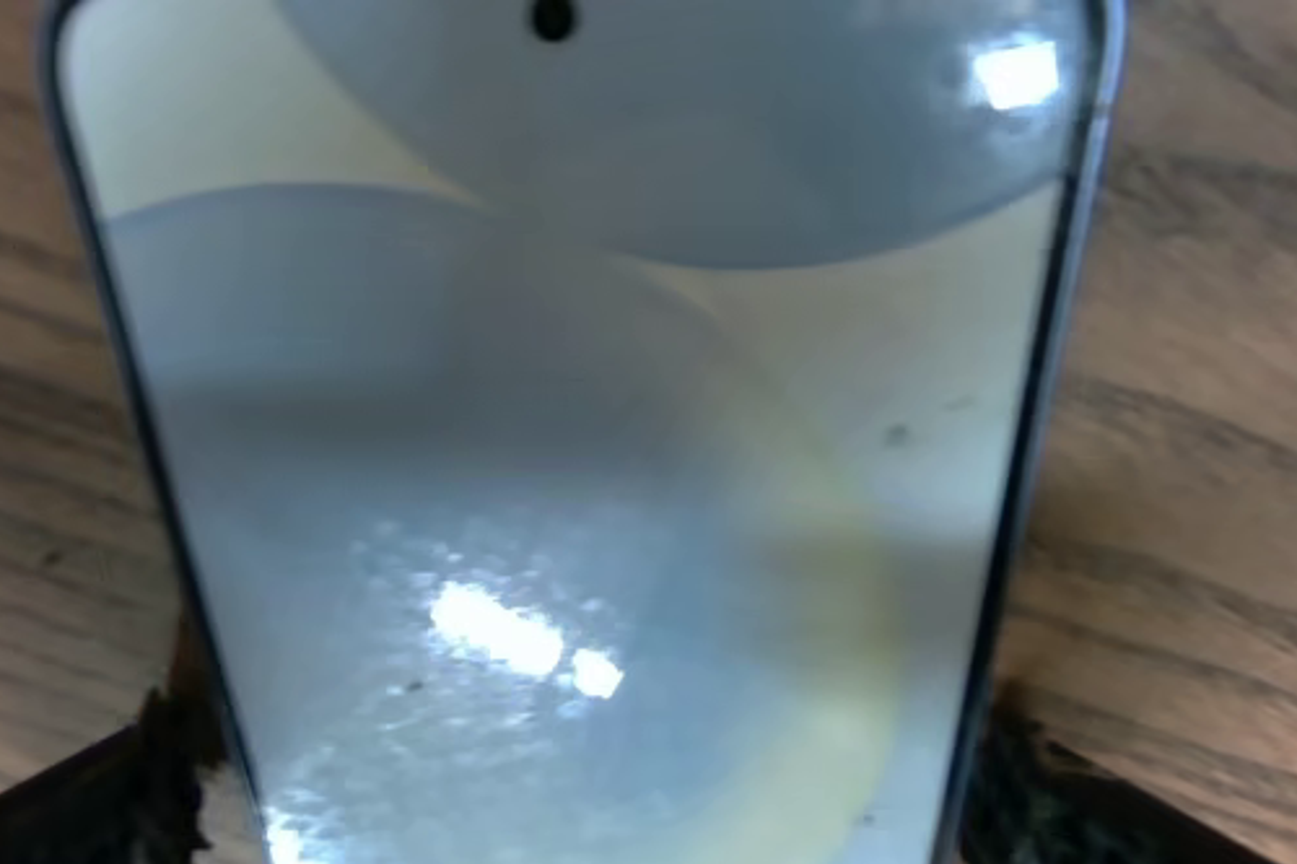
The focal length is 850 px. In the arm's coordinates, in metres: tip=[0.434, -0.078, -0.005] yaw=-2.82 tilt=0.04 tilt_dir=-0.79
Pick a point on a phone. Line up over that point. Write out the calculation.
Phone: at (584, 273)
Spot straight below the gripper: (587, 766)
Gap right in the image: about 0.000 m
Gap up in the image: about 0.057 m
Image right, in the arm's axes = (cos(yaw), sin(yaw)) = (cos(-2.82), sin(-2.82)) = (-0.949, -0.316)
Image up, in the arm's axes = (-sin(yaw), cos(yaw)) = (0.316, -0.949)
Move = gap right * image right + gap up * image up = 0.000 * (-0.949, -0.316) + 0.057 * (0.316, -0.949) = (0.018, -0.054) m
New position = tip + move = (0.434, -0.078) + (0.018, -0.054) = (0.452, -0.132) m
Length of the move = sqrt(0.018^2 + (-0.054)^2) = 0.057 m
Lined up to begin with (within 0.02 m)? 0.057 >= 0.02, so no
